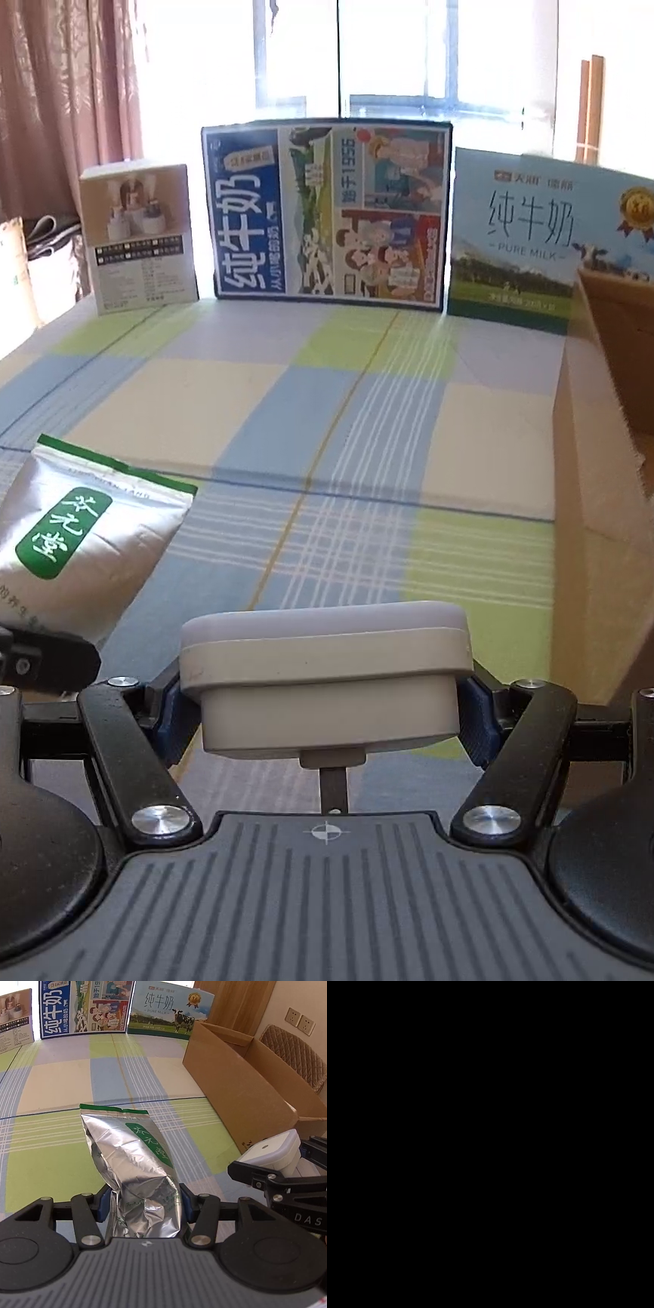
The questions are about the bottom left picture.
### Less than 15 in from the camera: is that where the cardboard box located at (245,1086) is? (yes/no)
Yes.

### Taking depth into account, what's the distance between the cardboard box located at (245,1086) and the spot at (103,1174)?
Approximately 10.3 in.

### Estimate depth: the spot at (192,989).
Approximately 17.6 in.

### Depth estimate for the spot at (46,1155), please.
Approximately 8.9 in.

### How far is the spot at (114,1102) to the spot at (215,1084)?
Approximately 7.9 in.

